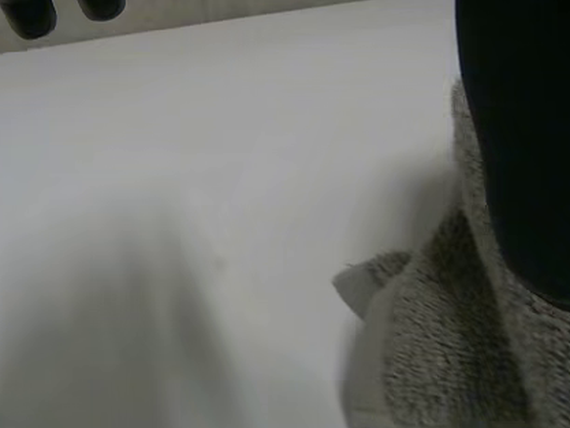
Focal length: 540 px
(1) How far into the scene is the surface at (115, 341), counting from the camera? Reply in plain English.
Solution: Looking through the camera, the surface at (115, 341) is about 0.223 m away.
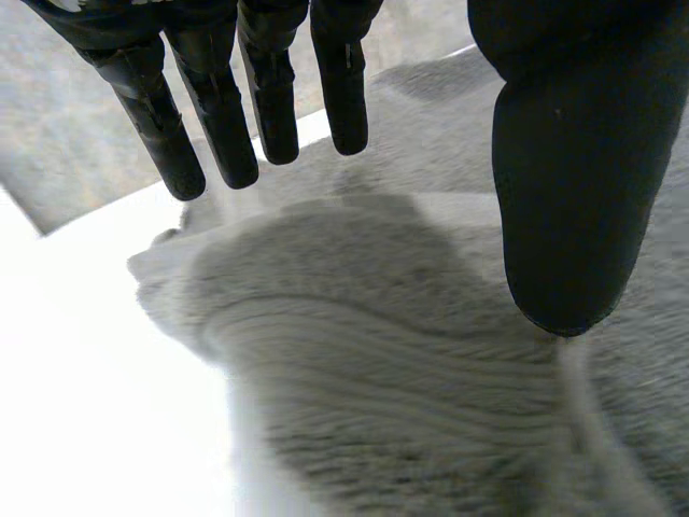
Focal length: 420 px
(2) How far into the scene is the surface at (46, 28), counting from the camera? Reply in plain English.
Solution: Looking through the camera, the surface at (46, 28) is about 0.525 m away.
